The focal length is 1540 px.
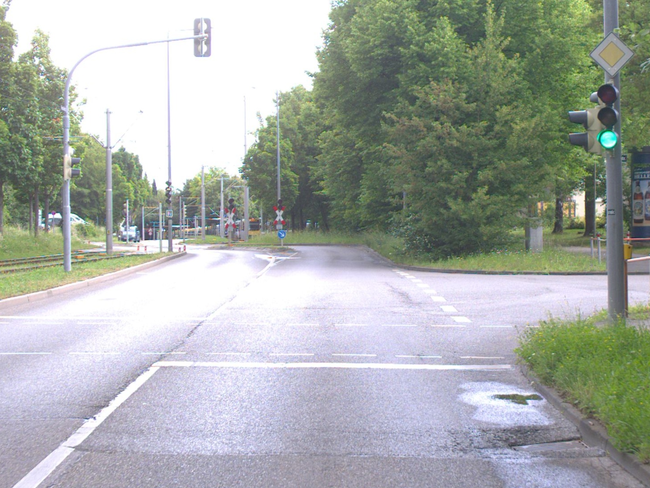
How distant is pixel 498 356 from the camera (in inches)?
691

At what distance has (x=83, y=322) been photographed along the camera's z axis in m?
22.5

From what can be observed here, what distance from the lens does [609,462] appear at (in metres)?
9.81

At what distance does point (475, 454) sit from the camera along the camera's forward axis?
10.1m

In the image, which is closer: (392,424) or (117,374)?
(392,424)

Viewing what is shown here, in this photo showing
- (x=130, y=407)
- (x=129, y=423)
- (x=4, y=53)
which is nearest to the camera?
(x=129, y=423)

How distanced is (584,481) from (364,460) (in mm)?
1488

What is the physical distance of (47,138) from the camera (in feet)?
253

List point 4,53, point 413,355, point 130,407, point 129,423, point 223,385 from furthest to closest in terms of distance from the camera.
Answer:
point 4,53, point 413,355, point 223,385, point 130,407, point 129,423

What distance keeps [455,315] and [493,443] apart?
14290 mm

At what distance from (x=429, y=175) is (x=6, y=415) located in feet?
142

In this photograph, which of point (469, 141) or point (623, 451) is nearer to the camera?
point (623, 451)

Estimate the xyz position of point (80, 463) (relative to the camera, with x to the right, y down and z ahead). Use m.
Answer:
(-1.51, 1.34, 9.48)

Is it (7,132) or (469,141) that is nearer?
(469,141)

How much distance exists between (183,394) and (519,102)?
4310 centimetres

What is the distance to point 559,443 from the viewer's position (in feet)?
35.6

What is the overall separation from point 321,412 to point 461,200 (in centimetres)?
4101

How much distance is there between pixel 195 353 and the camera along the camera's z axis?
17.3m

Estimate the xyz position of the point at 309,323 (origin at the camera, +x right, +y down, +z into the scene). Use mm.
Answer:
(-227, 1156, 22566)

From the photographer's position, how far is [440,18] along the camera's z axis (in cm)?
5513

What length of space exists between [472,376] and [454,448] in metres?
4.40

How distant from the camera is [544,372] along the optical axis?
46.1ft

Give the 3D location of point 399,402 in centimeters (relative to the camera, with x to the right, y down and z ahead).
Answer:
(62, 131, 1281)
